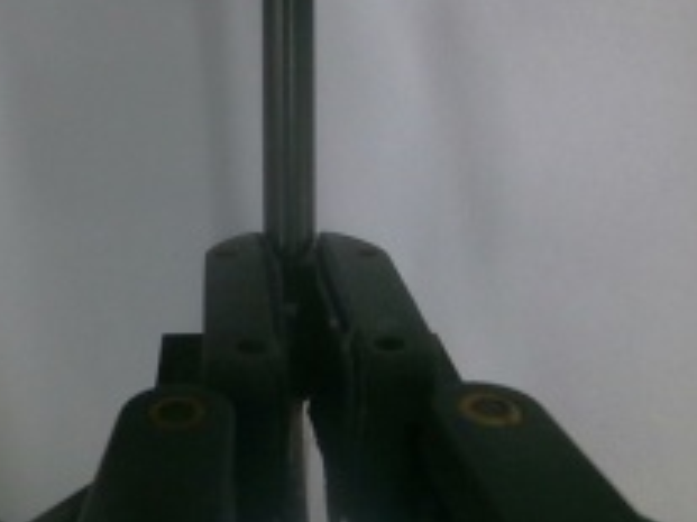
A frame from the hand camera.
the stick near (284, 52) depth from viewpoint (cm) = 9
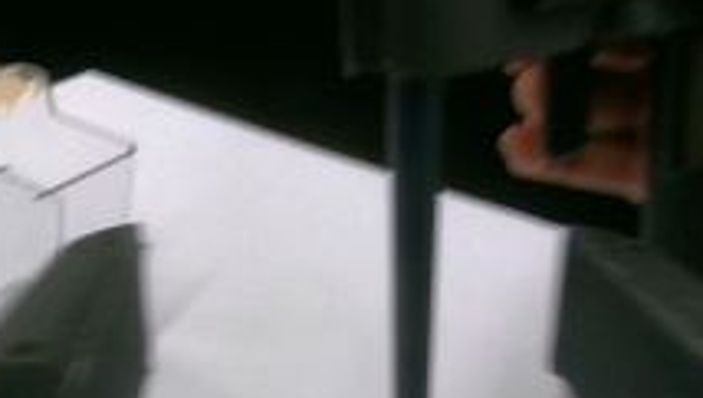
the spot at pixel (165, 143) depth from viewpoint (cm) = 47
